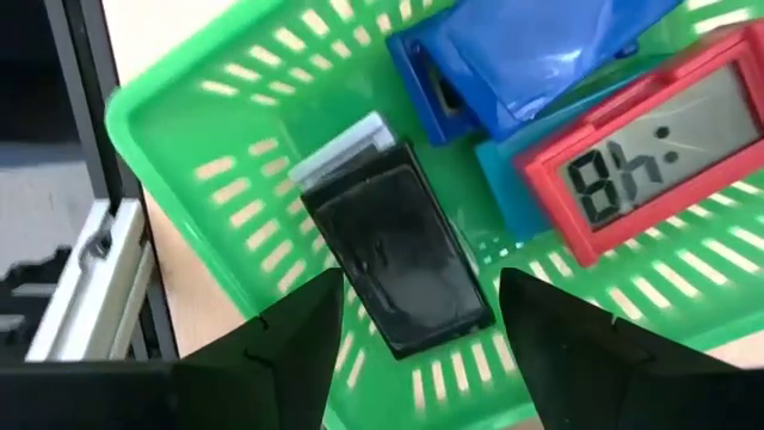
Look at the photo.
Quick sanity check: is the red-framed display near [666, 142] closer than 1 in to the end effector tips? No.
